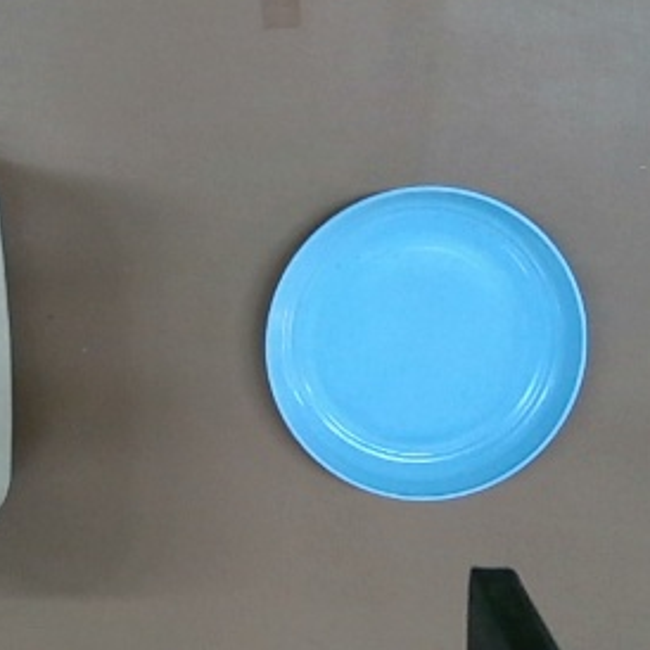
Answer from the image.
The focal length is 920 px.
Which side of the blue plate at pixel x=425, y=335 do I nudge, right or left, so it ends up closer to the middle of the image?
Answer: Right.
Is there more horizontal room between the blue plate at pixel x=425, y=335 and the right edge of the photo than between it and the left edge?
Answer: No.
